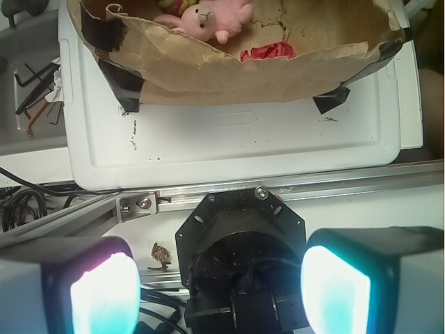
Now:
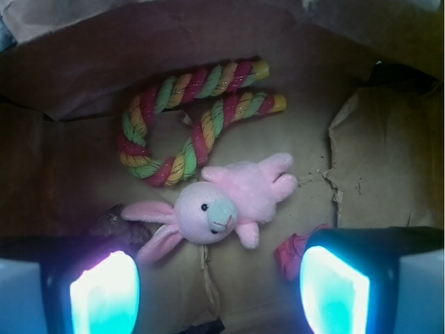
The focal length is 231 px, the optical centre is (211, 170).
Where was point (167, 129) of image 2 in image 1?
out of view
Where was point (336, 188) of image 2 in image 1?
[284, 27]
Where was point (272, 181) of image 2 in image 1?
[239, 8]
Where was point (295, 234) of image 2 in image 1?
[253, 48]
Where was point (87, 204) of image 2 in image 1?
hidden
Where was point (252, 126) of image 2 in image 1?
out of view
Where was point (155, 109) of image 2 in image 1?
out of view
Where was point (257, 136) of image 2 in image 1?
out of view
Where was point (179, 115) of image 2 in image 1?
out of view
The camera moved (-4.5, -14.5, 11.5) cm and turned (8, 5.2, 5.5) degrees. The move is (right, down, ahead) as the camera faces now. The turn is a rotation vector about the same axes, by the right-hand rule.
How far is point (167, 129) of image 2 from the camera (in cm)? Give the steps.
In image 1: out of view, so can't triangulate
Depth ≈ 15.9 cm
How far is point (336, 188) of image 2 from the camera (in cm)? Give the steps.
In image 1: (284, 27)
Lens distortion: too large to triangulate
Depth ≈ 17.0 cm
